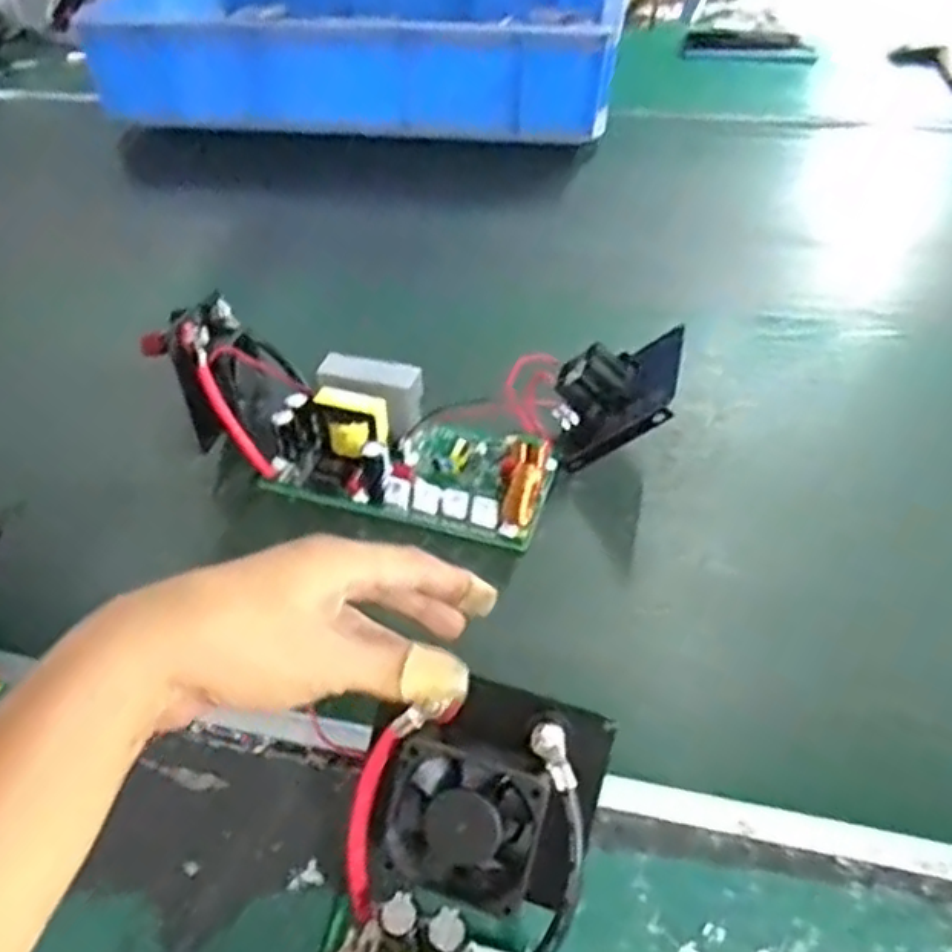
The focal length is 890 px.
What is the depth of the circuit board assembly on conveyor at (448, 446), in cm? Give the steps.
Edges: (141, 352), (675, 394)
Physical size ≈ 35.9 cm
Size in pixels = sqrt((675 - 141)^2 + (394 - 352)^2) = 536 px
Depth = focal length * physical size / size in pixels = 890 * 35.9 / 536 = 59.6 cm
